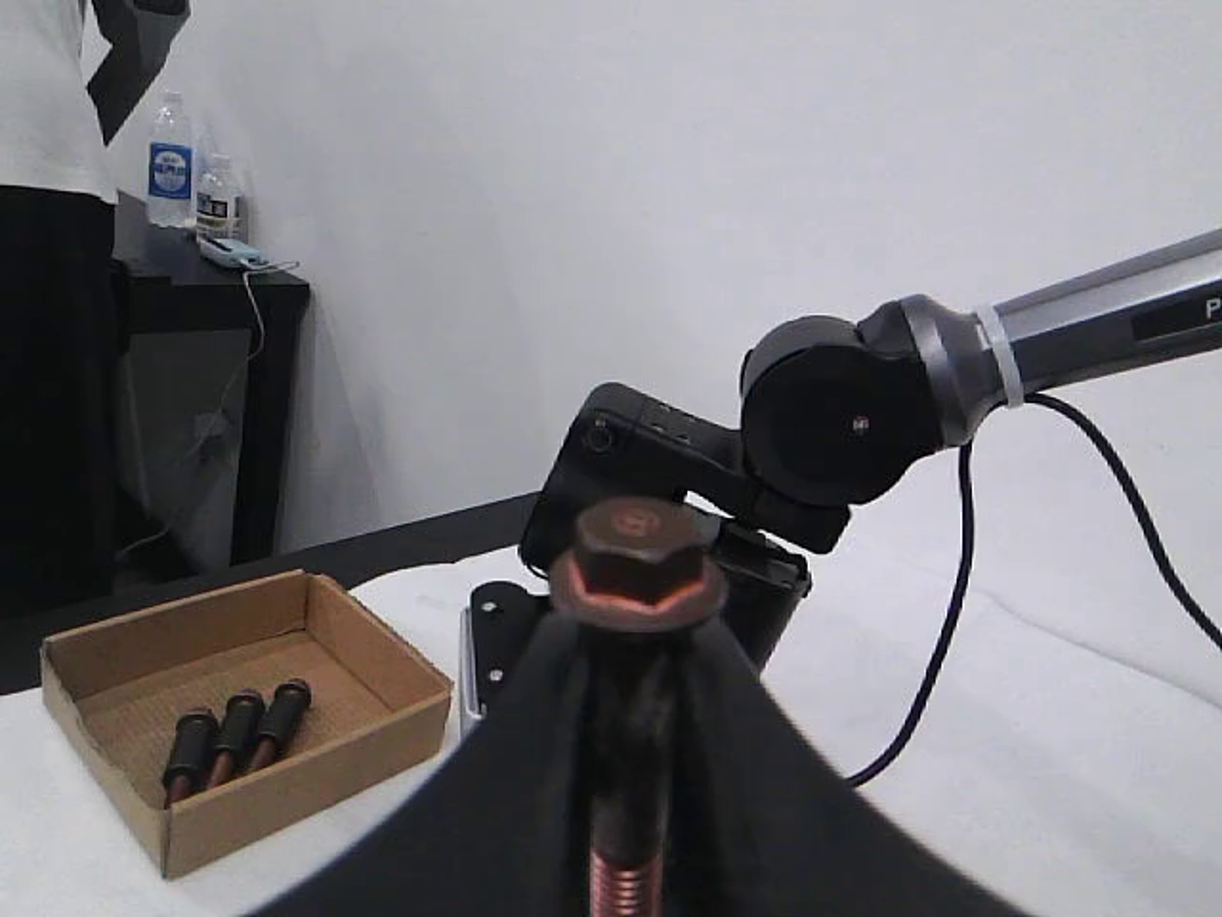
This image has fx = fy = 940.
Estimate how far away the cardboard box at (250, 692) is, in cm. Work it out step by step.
Actual size ≈ 16.6 cm
Edges: (91, 768), (387, 628)
Size in pixels = √((387 − 91)² + (768 − 628)²) = 327 px
Distance = focal length × actual size / size in pixels = 940 × 16.6 / 327 = 47.7 cm
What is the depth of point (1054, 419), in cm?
74.0
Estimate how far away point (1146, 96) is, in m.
0.645
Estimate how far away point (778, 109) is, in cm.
83.2
